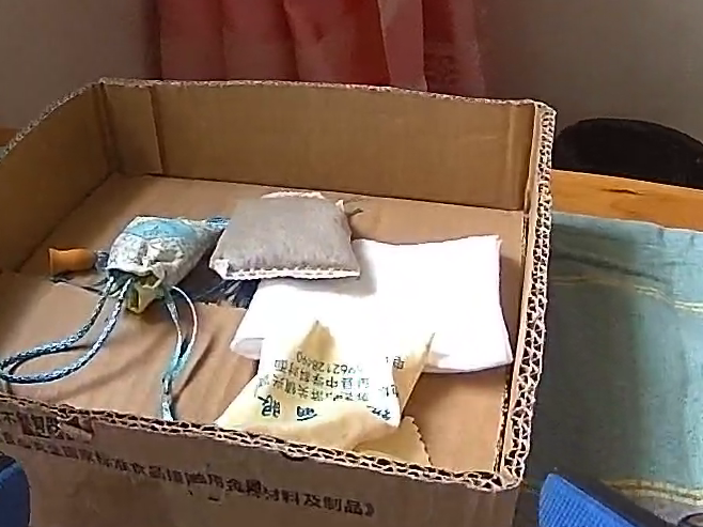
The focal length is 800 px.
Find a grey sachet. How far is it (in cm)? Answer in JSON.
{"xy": [288, 242], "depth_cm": 35.2}
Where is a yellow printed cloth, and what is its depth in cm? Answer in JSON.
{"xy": [326, 391], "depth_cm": 27.9}
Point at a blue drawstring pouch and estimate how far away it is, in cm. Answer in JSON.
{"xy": [155, 247], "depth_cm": 34.6}
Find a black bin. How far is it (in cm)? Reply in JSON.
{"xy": [636, 156], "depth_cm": 114.4}
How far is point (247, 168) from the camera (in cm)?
44.0
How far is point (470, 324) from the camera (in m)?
0.300
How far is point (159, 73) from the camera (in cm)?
92.6
